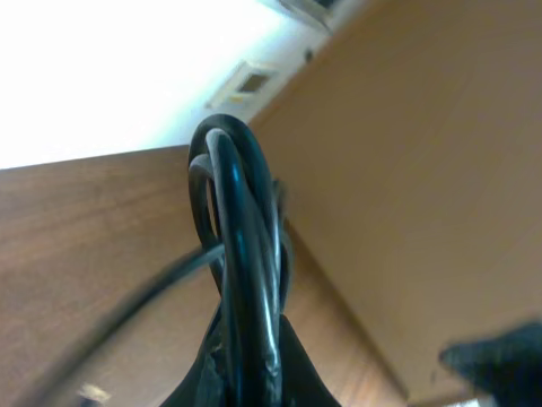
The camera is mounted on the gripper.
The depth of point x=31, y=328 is 435 mm.
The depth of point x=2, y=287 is 438 mm.
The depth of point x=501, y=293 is 770 mm.
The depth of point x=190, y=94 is 670 mm.
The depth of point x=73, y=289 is 496 mm.
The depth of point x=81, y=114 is 528 mm.
